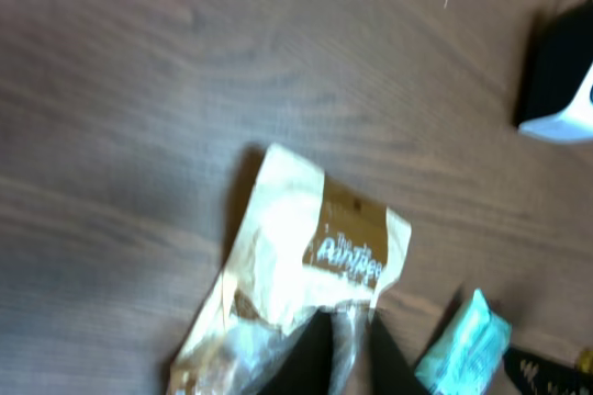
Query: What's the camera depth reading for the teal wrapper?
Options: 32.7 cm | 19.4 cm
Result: 32.7 cm
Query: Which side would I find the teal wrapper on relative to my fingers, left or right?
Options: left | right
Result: right
